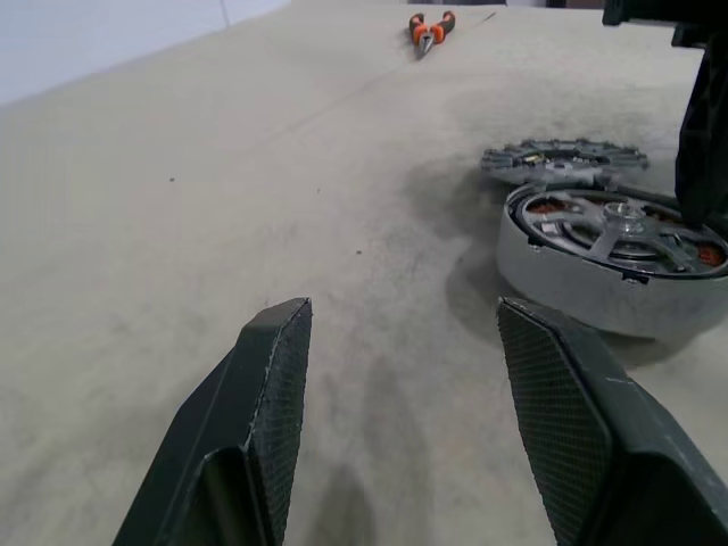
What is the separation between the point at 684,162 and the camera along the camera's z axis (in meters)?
0.179

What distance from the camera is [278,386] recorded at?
74 mm

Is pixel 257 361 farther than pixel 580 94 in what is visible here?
No

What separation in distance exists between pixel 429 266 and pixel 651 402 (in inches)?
6.71

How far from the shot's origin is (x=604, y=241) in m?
0.180

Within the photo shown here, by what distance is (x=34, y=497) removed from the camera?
16.3cm

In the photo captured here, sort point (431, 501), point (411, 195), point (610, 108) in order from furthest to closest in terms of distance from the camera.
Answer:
point (610, 108)
point (411, 195)
point (431, 501)

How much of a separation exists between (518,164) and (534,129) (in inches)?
4.44

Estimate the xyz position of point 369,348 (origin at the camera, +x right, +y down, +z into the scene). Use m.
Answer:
(0.001, 0.033, 0.199)

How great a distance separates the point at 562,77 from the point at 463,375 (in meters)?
0.370

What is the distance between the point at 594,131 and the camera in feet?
1.100

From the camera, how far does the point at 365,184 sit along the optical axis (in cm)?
30.4

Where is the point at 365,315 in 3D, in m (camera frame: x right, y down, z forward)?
(-0.001, 0.020, 0.214)

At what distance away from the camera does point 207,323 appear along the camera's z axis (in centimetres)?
22.2

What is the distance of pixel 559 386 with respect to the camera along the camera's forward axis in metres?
0.074

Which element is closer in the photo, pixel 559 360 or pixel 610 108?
pixel 559 360

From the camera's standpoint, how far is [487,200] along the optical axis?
272 millimetres

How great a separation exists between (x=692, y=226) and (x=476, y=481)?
0.137 metres

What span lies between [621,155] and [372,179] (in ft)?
0.504

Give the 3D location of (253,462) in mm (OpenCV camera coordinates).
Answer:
(-16, 26, 61)

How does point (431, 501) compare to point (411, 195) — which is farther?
point (411, 195)

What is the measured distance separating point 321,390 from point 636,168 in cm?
22.2

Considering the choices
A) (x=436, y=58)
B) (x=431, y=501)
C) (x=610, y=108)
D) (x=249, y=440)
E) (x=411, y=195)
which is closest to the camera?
(x=249, y=440)
